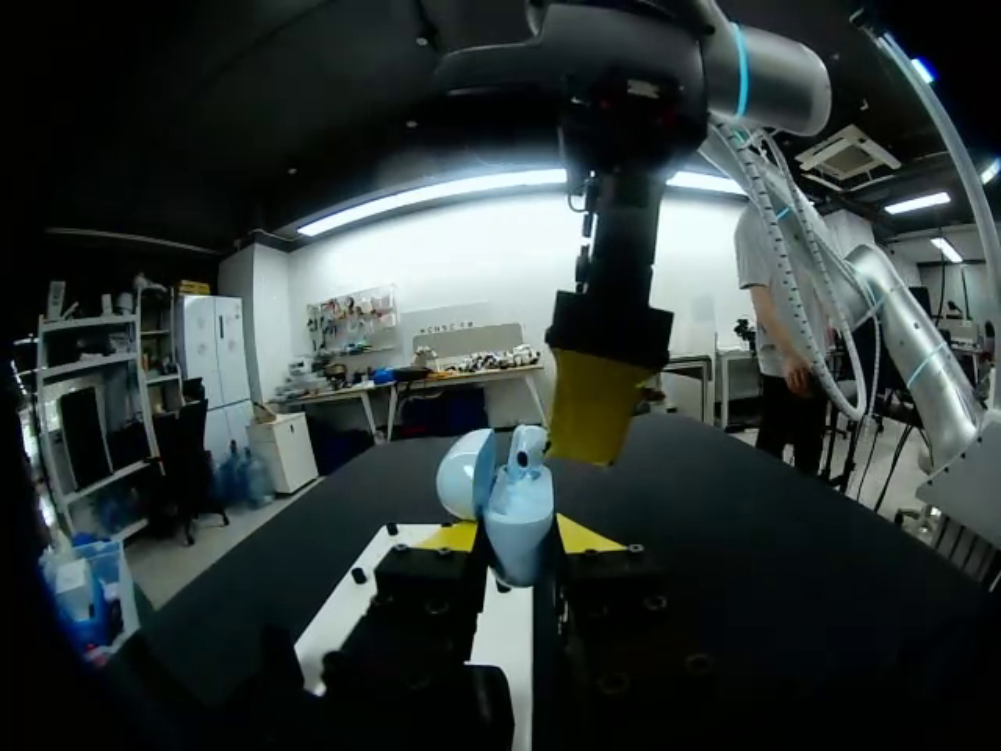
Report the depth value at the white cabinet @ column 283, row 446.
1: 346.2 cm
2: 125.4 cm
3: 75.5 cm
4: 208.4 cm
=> 4
